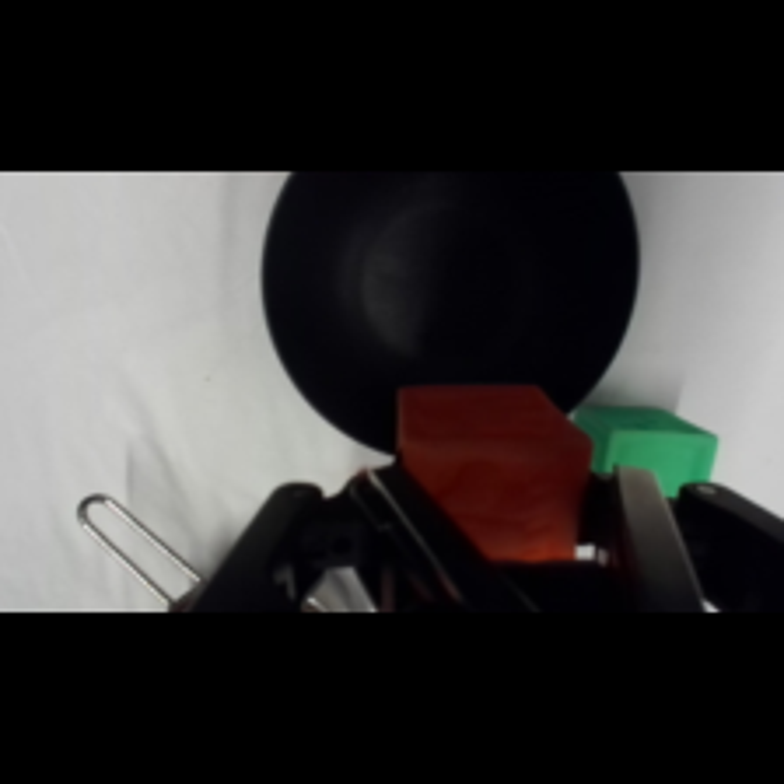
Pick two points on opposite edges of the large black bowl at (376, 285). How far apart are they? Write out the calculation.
True span ≈ 17.1 cm
Edge pixels: (267, 311), (631, 311)
Apparent span = 631 − 267 = 364 px
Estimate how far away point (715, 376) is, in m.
0.258
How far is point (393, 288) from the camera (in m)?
0.255
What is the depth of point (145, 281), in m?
0.264
